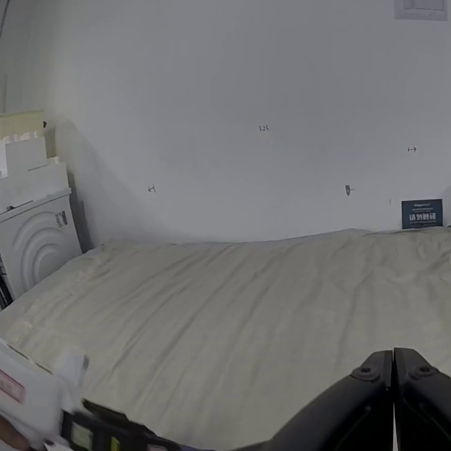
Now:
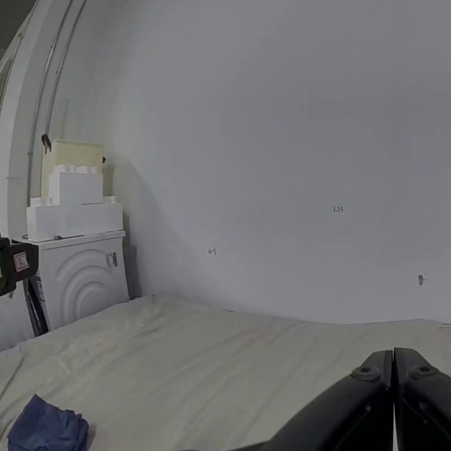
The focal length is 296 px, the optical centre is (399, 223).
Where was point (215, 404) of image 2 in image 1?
[157, 320]
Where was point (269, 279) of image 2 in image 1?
[205, 206]
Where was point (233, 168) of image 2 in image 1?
[162, 102]
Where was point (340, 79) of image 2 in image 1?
[264, 3]
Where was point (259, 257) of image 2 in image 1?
[193, 185]
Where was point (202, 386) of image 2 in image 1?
[145, 308]
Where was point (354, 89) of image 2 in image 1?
[278, 11]
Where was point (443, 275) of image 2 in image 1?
[370, 184]
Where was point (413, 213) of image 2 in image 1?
[337, 125]
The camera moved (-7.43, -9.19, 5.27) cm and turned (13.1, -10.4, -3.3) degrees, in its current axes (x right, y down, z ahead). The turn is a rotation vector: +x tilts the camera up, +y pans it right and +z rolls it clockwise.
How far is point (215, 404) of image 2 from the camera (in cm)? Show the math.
Same point in image 1: (157, 320)
Lens distortion: too large to triangulate
Estimated depth ~ 52.8 cm
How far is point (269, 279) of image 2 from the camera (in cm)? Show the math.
Same point in image 1: (205, 206)
Lens distortion: too large to triangulate
Estimated depth ~ 121.3 cm
